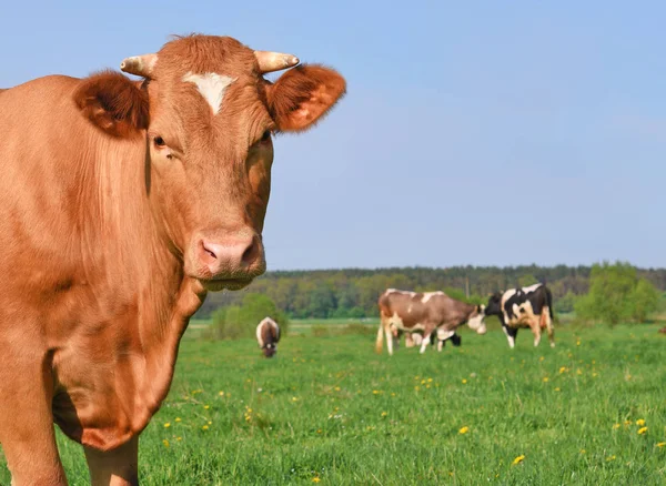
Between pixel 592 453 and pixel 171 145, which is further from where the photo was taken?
pixel 592 453

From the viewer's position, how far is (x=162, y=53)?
164 inches

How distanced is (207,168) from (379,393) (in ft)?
26.4

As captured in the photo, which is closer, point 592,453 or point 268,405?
point 592,453

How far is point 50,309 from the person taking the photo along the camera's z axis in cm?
410

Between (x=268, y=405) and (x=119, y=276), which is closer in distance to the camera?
(x=119, y=276)

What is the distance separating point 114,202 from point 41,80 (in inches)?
36.6

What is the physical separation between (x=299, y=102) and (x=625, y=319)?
80.0 metres

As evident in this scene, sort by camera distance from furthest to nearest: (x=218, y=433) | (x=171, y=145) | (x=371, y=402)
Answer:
(x=371, y=402)
(x=218, y=433)
(x=171, y=145)

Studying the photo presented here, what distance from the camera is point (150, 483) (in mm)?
5738

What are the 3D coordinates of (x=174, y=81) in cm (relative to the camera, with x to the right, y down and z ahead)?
(-79, -81, 400)

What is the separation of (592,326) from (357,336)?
22.9 m

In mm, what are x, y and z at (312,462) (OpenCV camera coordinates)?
(-162, 1728, 6277)

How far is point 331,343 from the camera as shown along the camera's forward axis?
40250mm

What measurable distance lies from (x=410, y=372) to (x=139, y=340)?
38.4ft

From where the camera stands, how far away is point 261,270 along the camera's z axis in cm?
361

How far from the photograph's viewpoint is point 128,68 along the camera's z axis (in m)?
4.12

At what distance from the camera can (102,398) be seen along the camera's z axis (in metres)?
4.32

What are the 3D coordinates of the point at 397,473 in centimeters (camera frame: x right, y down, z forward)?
(46, 163, 562)

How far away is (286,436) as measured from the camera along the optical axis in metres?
7.90

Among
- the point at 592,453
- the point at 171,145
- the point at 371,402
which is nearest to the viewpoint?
the point at 171,145

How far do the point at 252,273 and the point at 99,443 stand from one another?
1571 millimetres

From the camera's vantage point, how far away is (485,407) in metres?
8.90
